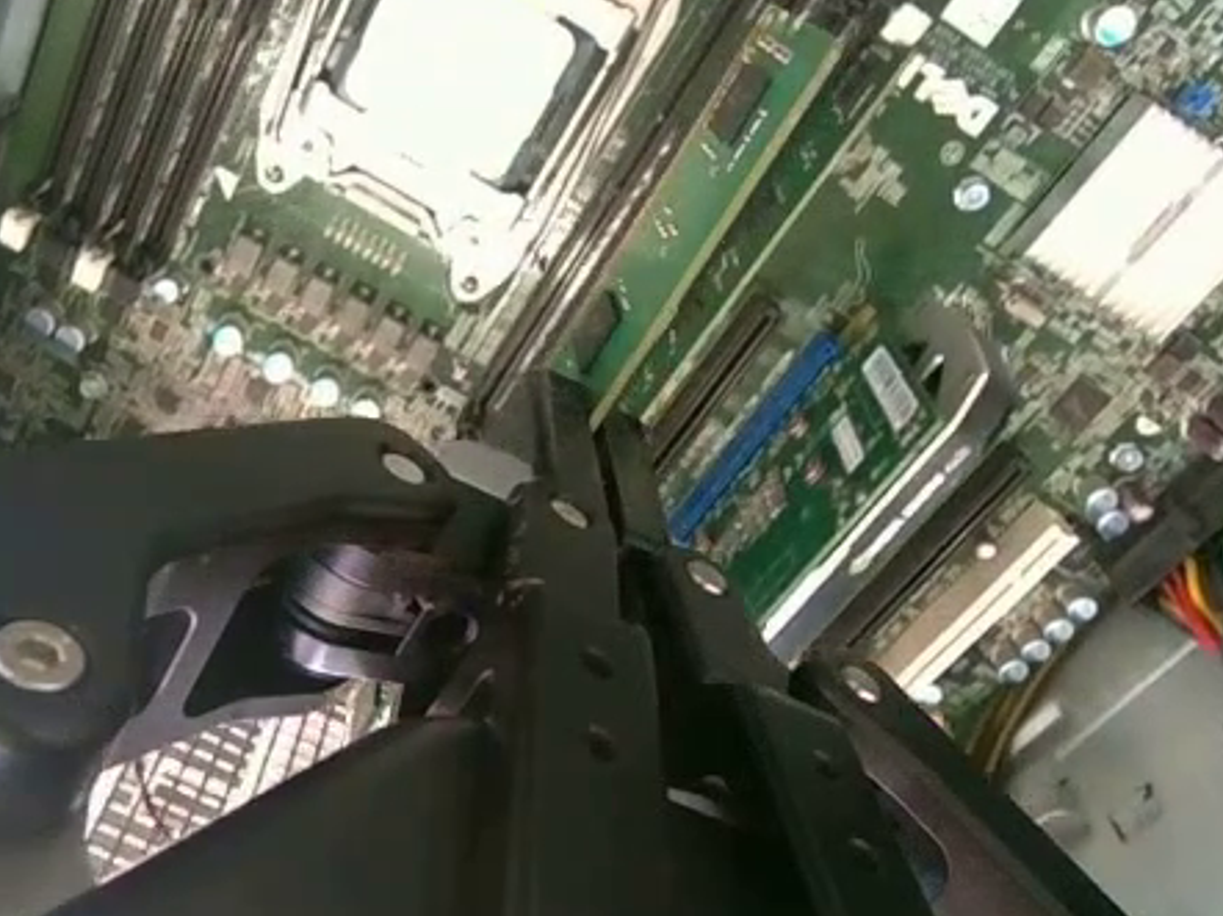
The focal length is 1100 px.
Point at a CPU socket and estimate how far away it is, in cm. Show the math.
Pixel: (480, 34)
Edges: (307, 7), (616, 122)
Size in the image = √((616 − 307)² + (122 − 7)²) = 330 px
Actual size ≈ 7.6 cm
Distance = focal length × actual size / size in the image = 1100 × 7.6 / 330 = 25.3 cm
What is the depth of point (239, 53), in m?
0.258
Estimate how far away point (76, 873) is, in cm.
7.4
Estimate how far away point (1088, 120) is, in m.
0.251
